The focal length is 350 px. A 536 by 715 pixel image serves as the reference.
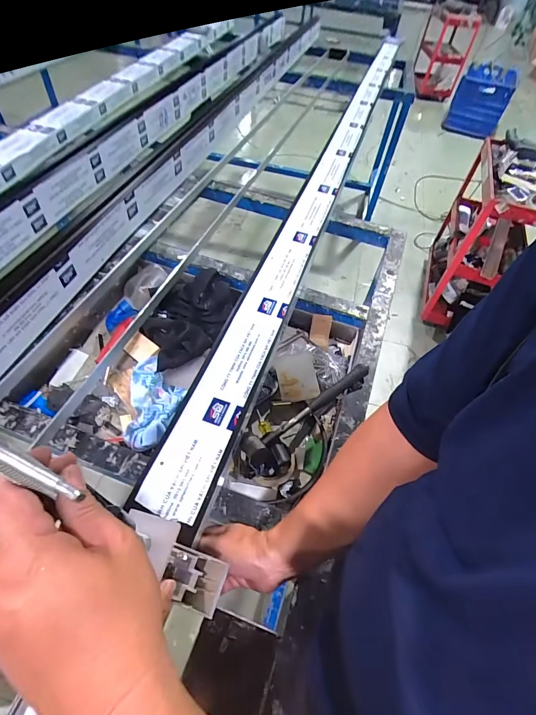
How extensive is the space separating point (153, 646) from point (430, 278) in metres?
2.16

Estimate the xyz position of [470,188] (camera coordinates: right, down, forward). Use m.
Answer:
(1.185, -0.987, 2.069)

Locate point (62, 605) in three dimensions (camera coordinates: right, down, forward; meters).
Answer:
(-0.099, 0.119, 0.169)

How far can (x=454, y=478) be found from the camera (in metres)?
0.23

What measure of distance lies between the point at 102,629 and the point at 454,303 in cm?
208.4

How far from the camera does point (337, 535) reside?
1.348 ft

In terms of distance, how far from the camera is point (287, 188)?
105.94 inches

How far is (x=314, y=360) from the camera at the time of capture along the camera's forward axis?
2.519 ft

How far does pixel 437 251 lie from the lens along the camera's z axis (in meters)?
2.13

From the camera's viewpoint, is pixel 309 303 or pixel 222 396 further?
pixel 309 303

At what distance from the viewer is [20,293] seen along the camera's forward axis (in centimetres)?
60.8

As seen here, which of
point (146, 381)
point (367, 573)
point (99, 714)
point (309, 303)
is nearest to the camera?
point (99, 714)

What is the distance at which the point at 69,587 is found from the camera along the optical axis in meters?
0.17

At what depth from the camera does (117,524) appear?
0.712 ft

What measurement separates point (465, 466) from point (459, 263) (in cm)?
168.6

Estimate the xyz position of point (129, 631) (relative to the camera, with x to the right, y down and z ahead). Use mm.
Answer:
(-69, 136, 176)

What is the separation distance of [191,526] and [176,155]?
0.96m

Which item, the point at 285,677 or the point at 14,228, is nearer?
the point at 285,677

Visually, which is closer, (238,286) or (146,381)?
(146,381)

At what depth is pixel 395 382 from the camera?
1692 mm

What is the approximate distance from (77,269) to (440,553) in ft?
2.51

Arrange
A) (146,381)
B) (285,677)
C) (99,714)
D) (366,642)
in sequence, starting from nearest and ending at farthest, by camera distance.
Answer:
(99,714) → (366,642) → (285,677) → (146,381)

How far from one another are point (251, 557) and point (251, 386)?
0.25m
